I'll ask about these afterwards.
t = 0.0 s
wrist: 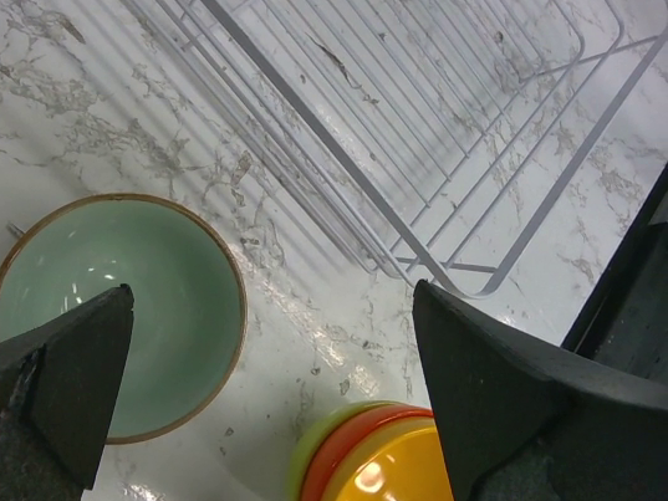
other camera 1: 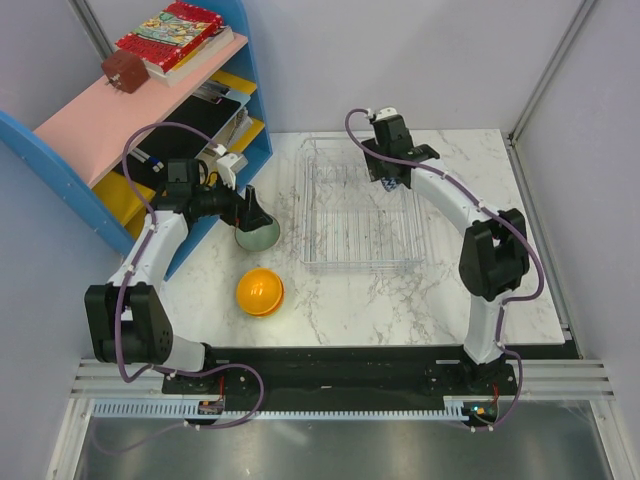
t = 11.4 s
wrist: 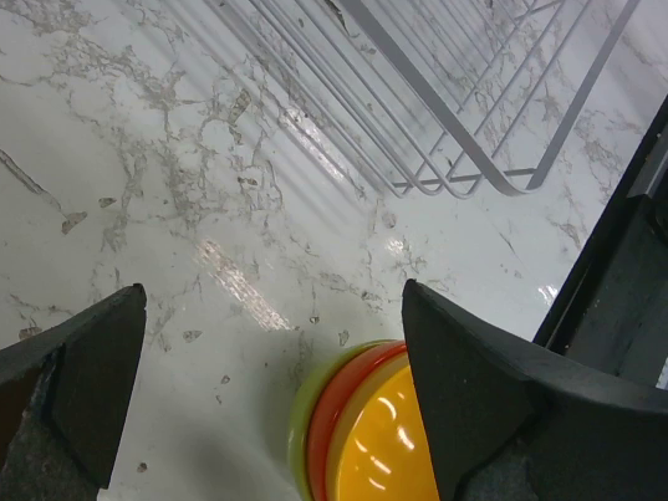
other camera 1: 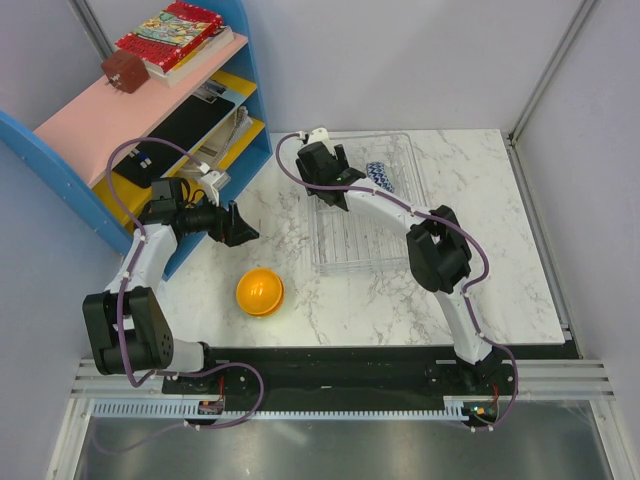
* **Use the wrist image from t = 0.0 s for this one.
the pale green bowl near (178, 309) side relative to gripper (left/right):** left
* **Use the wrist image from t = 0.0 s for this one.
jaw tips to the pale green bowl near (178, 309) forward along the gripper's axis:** 0.067 meters
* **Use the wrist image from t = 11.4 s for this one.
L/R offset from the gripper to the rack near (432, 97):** right: 0.079 meters
